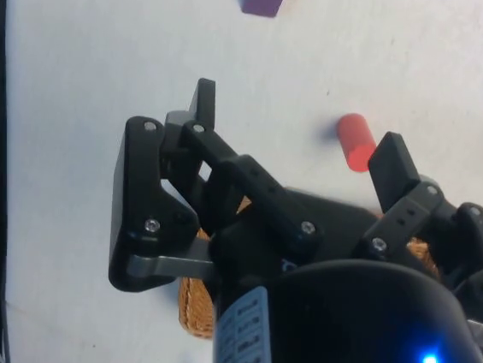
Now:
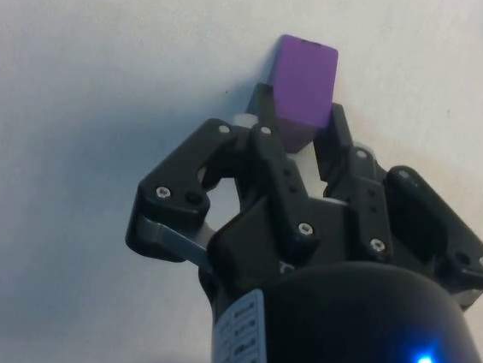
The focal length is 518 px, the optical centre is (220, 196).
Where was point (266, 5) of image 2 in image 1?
out of view
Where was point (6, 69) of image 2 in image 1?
out of view
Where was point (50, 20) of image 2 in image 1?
out of view
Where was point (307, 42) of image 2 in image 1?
out of view
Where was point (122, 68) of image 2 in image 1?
out of view
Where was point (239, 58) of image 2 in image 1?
out of view
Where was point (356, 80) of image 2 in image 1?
out of view
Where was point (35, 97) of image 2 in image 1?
out of view
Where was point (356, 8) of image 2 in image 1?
out of view
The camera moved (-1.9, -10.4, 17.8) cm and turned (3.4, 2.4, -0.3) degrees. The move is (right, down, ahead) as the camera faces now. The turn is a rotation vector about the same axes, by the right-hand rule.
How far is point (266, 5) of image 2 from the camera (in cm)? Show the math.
In image 1: out of view, so can't triangulate
Depth by eye: about 24.4 cm
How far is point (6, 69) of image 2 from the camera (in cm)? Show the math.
In image 1: out of view, so can't triangulate
Depth by eye: about 26.0 cm
